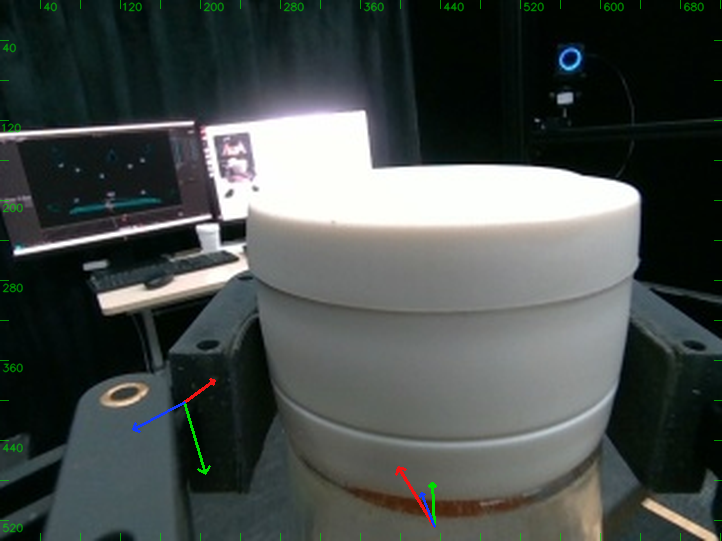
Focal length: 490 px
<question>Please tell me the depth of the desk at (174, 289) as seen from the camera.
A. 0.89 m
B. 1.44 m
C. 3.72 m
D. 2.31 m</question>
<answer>B</answer>
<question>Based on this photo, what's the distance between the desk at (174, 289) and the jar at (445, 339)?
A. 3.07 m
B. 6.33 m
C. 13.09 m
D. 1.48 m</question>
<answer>D</answer>
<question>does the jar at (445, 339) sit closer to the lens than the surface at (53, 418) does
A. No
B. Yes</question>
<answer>B</answer>
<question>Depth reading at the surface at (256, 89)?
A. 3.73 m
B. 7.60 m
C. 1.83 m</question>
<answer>C</answer>
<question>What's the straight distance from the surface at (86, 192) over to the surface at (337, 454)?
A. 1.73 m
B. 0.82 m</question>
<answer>A</answer>
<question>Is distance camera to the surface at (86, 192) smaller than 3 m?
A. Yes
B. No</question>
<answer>A</answer>
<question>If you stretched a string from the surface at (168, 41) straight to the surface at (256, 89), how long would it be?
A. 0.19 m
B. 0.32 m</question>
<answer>B</answer>
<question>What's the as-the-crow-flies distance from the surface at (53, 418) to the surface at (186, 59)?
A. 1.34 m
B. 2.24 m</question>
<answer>A</answer>
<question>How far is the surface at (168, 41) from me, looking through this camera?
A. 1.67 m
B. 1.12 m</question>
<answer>A</answer>
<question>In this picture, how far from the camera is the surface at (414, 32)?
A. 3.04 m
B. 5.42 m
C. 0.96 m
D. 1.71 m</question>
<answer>D</answer>
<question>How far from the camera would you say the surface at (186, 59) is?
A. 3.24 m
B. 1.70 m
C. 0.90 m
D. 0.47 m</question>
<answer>B</answer>
